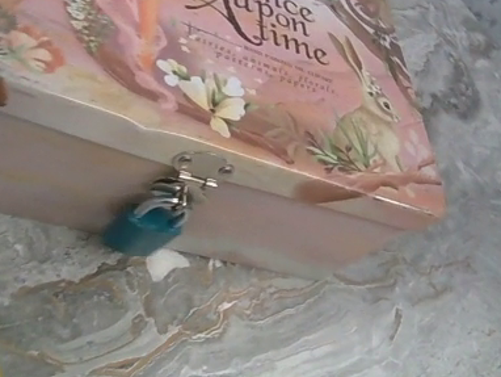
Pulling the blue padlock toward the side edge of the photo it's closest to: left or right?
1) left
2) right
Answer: 1
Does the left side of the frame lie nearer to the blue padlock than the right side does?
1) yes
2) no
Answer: 1
